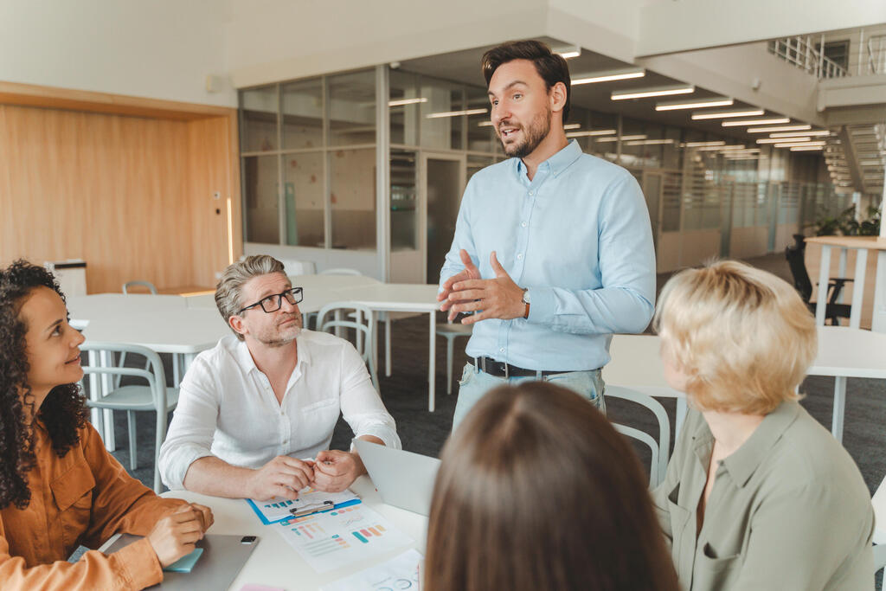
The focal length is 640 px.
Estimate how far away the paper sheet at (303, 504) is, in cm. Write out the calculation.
Edges: (255, 513), (356, 494)
Actual size: about 23.9 cm
Size in pixels = sqrt((356 - 255)^2 + (513 - 494)^2) = 103 px
Distance from the camera = focal length * actual size / size in pixels = 640 * 23.9 / 103 = 148.5 cm
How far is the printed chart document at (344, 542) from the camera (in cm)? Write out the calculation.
Edges: (275, 525), (413, 545)
Actual size: about 29.1 cm
Size in pixels = sqrt((413 - 275)^2 + (545 - 525)^2) = 139 px
Distance from the camera = focal length * actual size / size in pixels = 640 * 29.1 / 139 = 134.0 cm
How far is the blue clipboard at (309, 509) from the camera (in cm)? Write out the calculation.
Edges: (249, 505), (360, 502)
Actual size: about 25.4 cm
Size in pixels = sqrt((360 - 249)^2 + (505 - 502)^2) = 111 px
Distance from the camera = focal length * actual size / size in pixels = 640 * 25.4 / 111 = 146.5 cm
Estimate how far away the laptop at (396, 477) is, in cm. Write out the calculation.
Edges: (353, 444), (439, 466)
Actual size: about 19.0 cm
Size in pixels = sqrt((439 - 353)^2 + (466 - 444)^2) = 89 px
Distance from the camera = focal length * actual size / size in pixels = 640 * 19.0 / 89 = 136.6 cm
